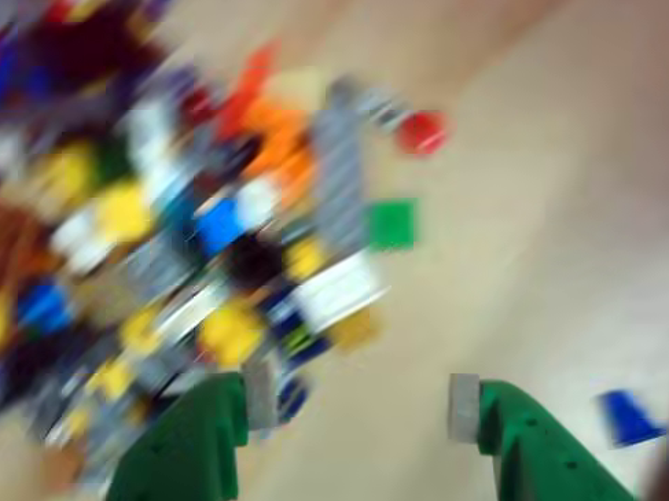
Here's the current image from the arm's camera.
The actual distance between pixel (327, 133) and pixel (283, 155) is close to 0.024 m.
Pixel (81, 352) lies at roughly 0.225 m from the camera.
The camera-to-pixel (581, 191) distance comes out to 0.228 m.
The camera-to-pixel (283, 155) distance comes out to 0.231 m.
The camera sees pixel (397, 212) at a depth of 0.232 m.
